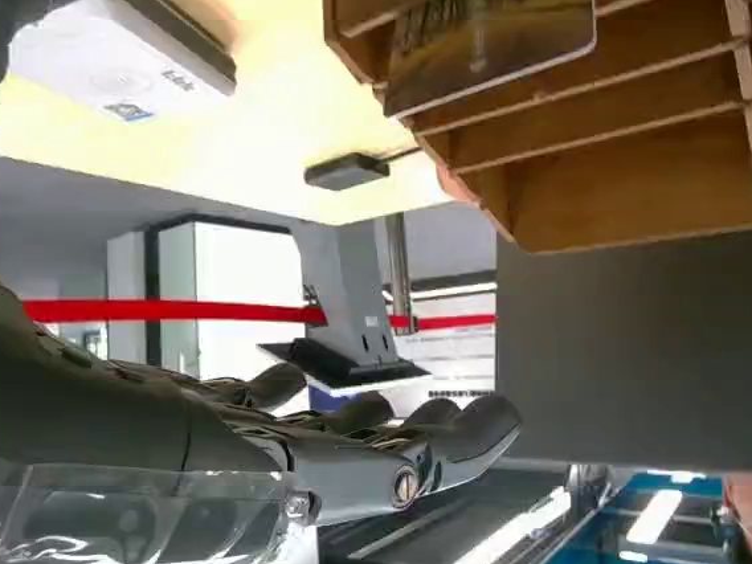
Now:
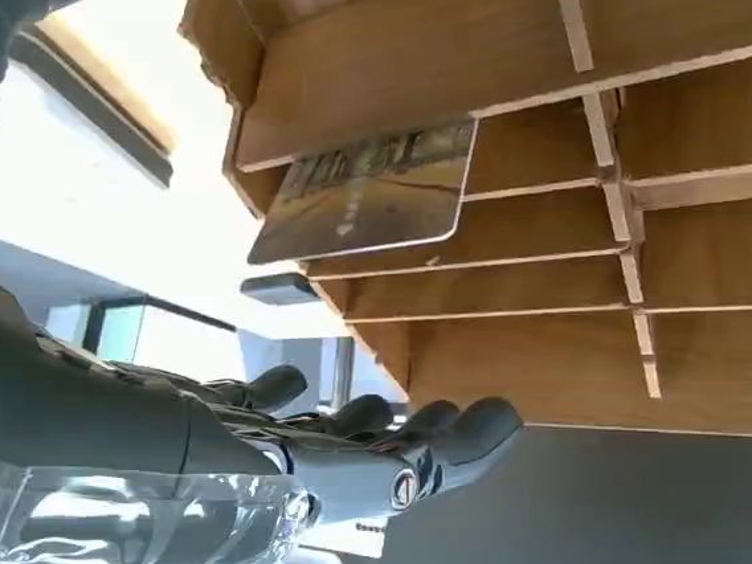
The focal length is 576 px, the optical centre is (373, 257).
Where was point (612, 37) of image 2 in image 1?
out of view
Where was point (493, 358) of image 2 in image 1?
[592, 186]
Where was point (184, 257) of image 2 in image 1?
[249, 156]
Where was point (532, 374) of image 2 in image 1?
[634, 194]
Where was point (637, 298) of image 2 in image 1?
[750, 94]
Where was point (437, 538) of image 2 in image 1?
[547, 364]
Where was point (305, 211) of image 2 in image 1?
[429, 57]
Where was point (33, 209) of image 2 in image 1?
[105, 133]
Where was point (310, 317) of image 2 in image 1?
[375, 195]
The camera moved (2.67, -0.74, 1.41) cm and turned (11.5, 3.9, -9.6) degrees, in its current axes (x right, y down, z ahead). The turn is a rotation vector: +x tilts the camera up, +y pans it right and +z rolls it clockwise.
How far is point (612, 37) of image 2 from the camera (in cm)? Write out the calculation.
Match in image 1: out of view, so can't triangulate
Depth by eye ≈ 12.2 cm
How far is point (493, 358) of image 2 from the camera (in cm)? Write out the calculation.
Match in image 1: (592, 186)
Lens distortion: small
With the camera's turn undone = (592, 186) rotated by (-11.5, -3.9, 9.6) degrees = (548, 335)
Parallax in x = 548 − 493 = 55 px
Pixels from centre = 548 − 373 = 175 px
Depth = (focal length × move right − pixels from centre × move ahead) ÷ parallax = (576 × 2.67 − 175 × 1.41) ÷ 55 = (1537.92 − 246.75) ÷ 55 = 1291.17 ÷ 55 = 23.5 cm
